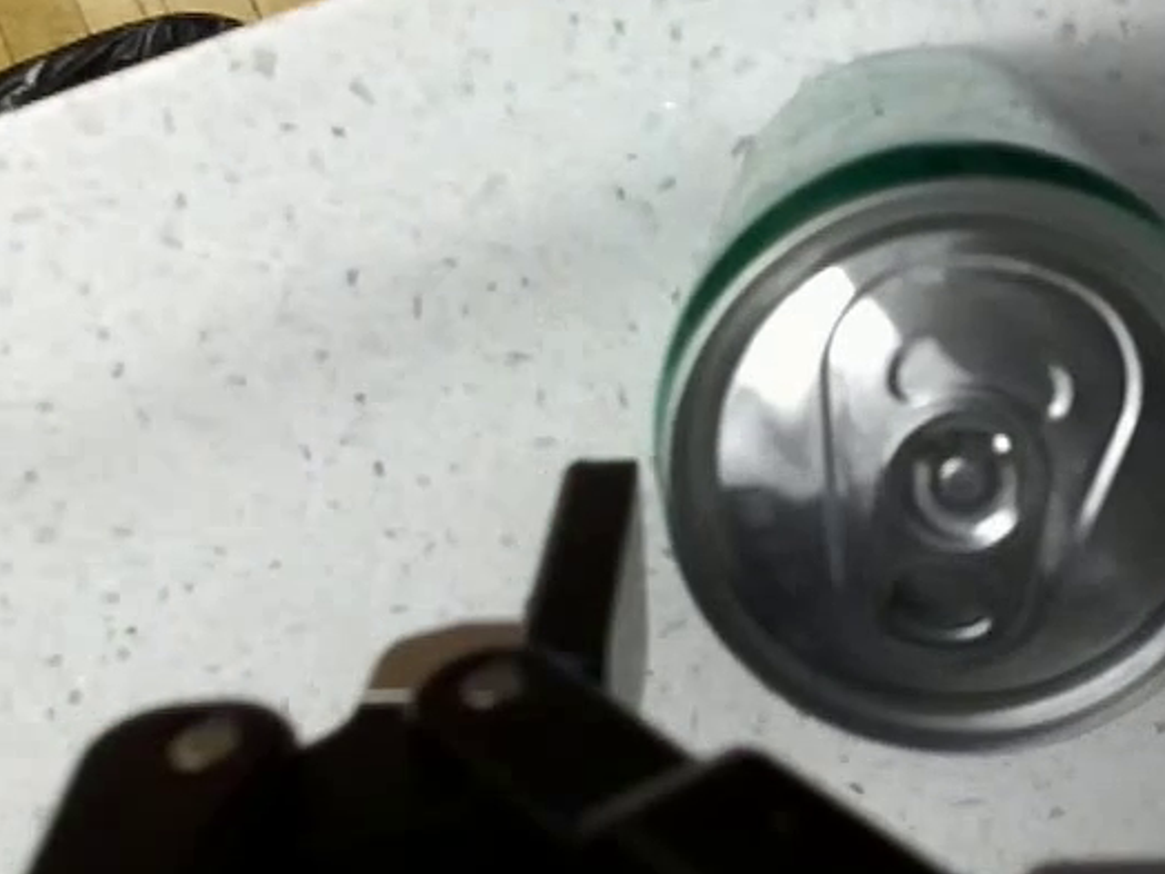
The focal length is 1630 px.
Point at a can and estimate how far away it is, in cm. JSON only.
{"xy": [963, 452], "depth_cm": 14.9}
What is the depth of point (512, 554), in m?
0.26
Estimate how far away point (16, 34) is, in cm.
114.5
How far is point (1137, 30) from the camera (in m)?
0.24
